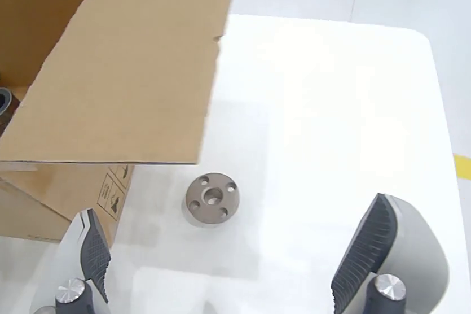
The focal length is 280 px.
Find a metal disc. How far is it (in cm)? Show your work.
Position in the image: (214, 195)
Edge pixels: (185, 198), (238, 198)
Span in the image = 238 - 185 = 53 px
True span ≈ 5.5 cm
Depth = focal length * true span / span in the image = 280 * 5.5 / 53 = 29.1 cm
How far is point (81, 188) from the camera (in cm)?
24.3
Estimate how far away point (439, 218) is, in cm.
28.0
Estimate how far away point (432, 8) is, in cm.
140.0
